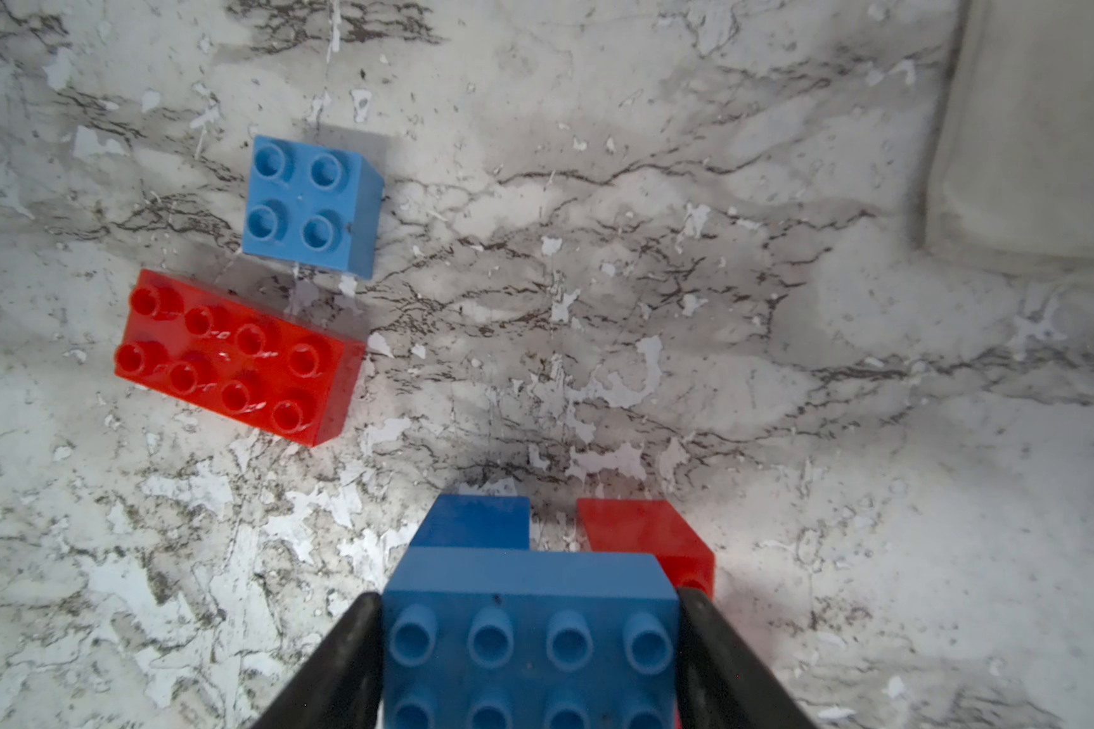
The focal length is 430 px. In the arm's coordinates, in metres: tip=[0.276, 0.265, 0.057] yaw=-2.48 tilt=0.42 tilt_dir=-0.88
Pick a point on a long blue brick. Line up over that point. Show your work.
Long blue brick: pixel (529, 665)
Going straight down, the gripper lands at: (521, 621)
Gap right in the image ~ 0.002 m
Gap up in the image ~ -0.003 m
Image right, in the arm's axes = (cos(yaw), sin(yaw)) = (cos(-2.48), sin(-2.48)) = (-0.789, -0.614)
Image up, in the arm's axes = (-sin(yaw), cos(yaw)) = (0.614, -0.789)
Move = gap right * image right + gap up * image up = 0.002 * (-0.789, -0.614) + (-0.003) * (0.614, -0.789) = (-0.003, 0.001) m
Goal = tip + move = (0.276, 0.265) + (-0.003, 0.001) = (0.273, 0.266) m
Distance to move = sqrt((-0.003)**2 + 0.001**2) = 0.003 m
Lined up before moving (within 0.02 m)? 0.003 < 0.02, so yes
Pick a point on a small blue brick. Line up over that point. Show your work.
Small blue brick: pixel (473, 522)
Going straight down, the gripper lands at: (521, 621)
Gap right in the image ~ -0.015 m
Gap up in the image ~ 0.010 m
Image right, in the arm's axes = (cos(yaw), sin(yaw)) = (cos(-2.48), sin(-2.48)) = (-0.789, -0.614)
Image up, in the arm's axes = (-sin(yaw), cos(yaw)) = (0.614, -0.789)
Move = gap right * image right + gap up * image up = -0.015 * (-0.789, -0.614) + 0.010 * (0.614, -0.789) = (0.018, 0.001) m
Goal = tip + move = (0.276, 0.265) + (0.018, 0.001) = (0.294, 0.266) m
Distance to move = sqrt(0.018**2 + 0.001**2) = 0.018 m
Lined up before moving (within 0.02 m)? 0.018 < 0.02, so yes
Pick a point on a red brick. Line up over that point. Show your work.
Red brick: pixel (643, 535)
Going straight down, the gripper lands at: (521, 621)
Gap right in the image ~ 0.035 m
Gap up in the image ~ 0.007 m
Image right, in the arm's axes = (cos(yaw), sin(yaw)) = (cos(-2.48), sin(-2.48)) = (-0.789, -0.614)
Image up, in the arm's axes = (-sin(yaw), cos(yaw)) = (0.614, -0.789)
Move = gap right * image right + gap up * image up = 0.035 * (-0.789, -0.614) + 0.007 * (0.614, -0.789) = (-0.023, -0.027) m
Goal = tip + move = (0.276, 0.265) + (-0.023, -0.027) = (0.253, 0.238) m
Distance to move = sqrt((-0.023)**2 + (-0.027)**2) = 0.035 m
Lined up before moving (within 0.02 m)? 0.035 >= 0.02, so no
